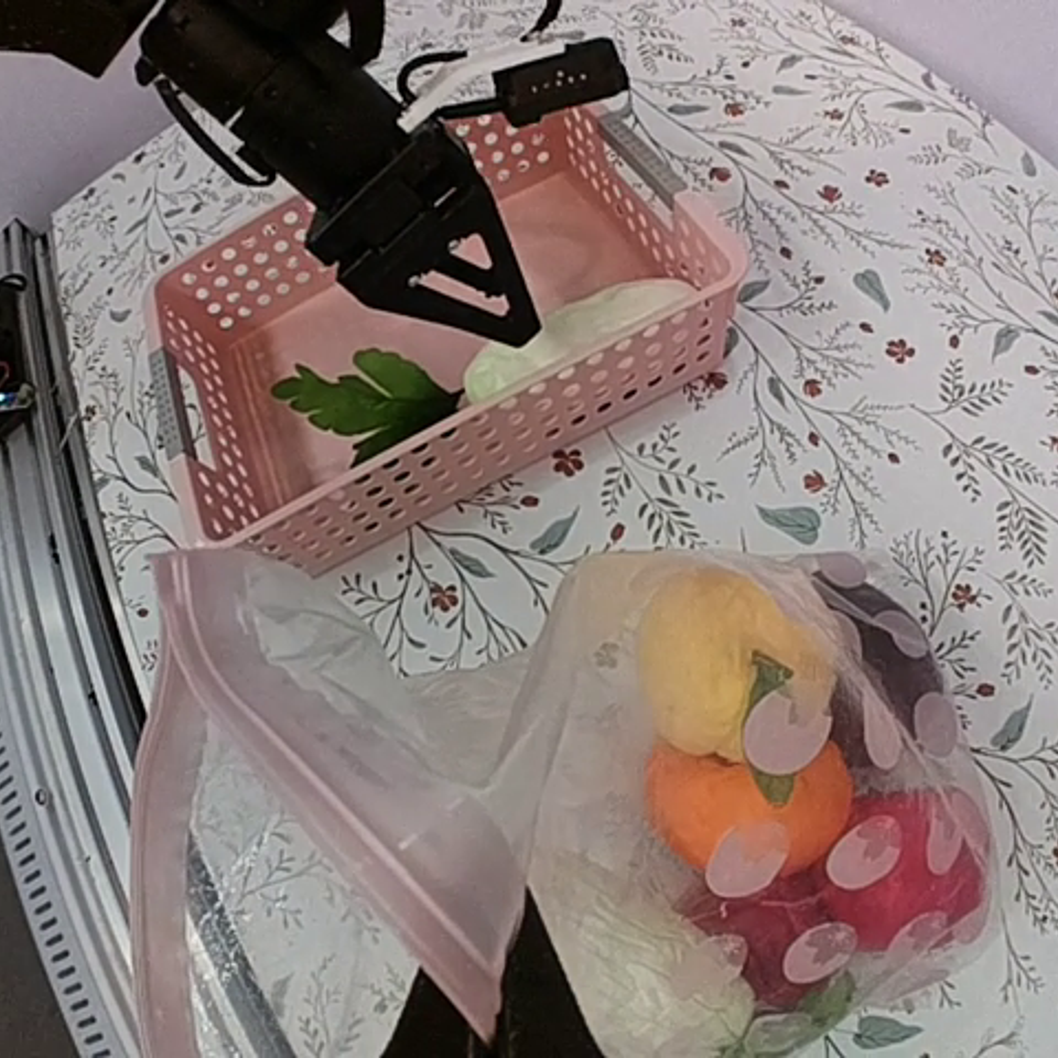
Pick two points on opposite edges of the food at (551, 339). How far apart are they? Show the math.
Physical size ≈ 11.9 cm
Edge pixels: (465, 382), (675, 280)
Size in the image = √((675 - 465)² + (382 - 280)²) = 233 px
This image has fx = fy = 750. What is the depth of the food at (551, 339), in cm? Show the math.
Depth = focal length × physical size / size in the image = 750 × 11.9 / 233 = 38.3 cm
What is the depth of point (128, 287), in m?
0.55
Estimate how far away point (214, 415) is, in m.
0.41
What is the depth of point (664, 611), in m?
0.24
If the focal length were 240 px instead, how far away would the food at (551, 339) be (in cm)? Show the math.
Depth = focal length × physical size / size in the image = 240 × 11.9 / 233 = 12.3 cm
